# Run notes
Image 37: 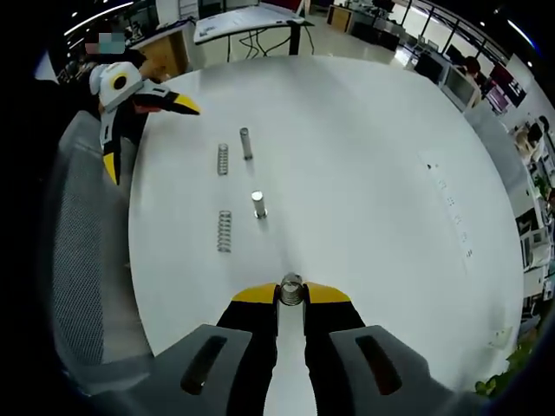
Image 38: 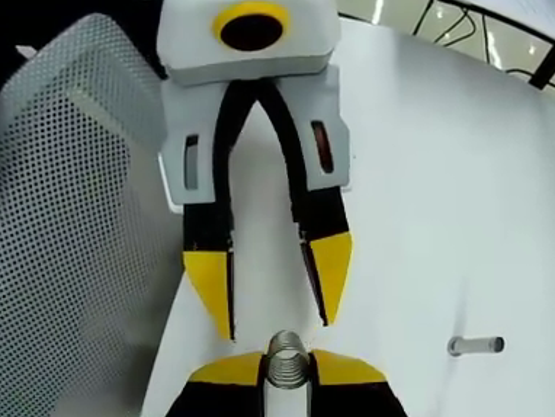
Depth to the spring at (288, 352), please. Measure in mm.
114 millimetres
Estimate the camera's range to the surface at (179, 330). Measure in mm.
211 millimetres
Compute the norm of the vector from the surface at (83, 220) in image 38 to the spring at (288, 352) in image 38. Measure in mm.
164 millimetres
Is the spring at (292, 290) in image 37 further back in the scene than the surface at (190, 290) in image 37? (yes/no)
no
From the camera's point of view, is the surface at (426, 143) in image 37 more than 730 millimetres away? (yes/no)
no
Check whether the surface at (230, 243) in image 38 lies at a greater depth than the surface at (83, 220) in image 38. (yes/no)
no
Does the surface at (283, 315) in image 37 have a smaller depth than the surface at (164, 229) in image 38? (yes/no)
yes
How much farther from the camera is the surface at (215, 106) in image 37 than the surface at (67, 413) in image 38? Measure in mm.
170 millimetres
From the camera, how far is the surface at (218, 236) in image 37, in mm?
223 millimetres
